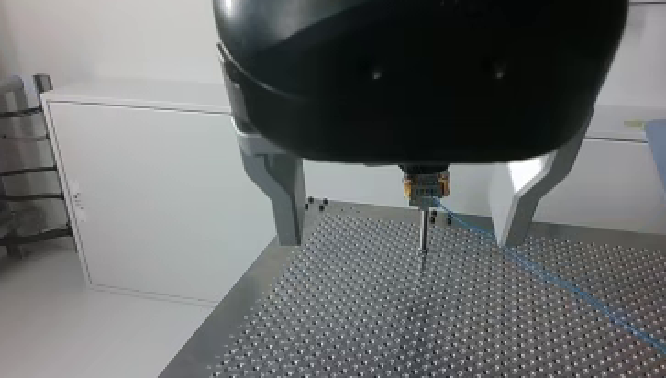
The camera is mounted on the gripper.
### Any idea how far the white cabinet seen at (155,209) is from the pale floor seen at (44,346)?
roughly 1.8 feet

### Any idea how far pixel (439,313) is from pixel (4,50)?
roughly 6.2 feet

### Any idea how far pixel (41,135) is from pixel (244,215)?
roughly 2.9 feet

### Any idea how far pixel (652,366) is from pixel (191,257)?
roughly 4.9 feet

### Which is at a greater distance from the camera, pixel (652,366) or pixel (191,257)?
pixel (191,257)

### depth of pixel (439,313)
roughly 2.4 feet

### Of the two, pixel (374,224) and the pale floor seen at (44,346), which one is farther back?
the pale floor seen at (44,346)

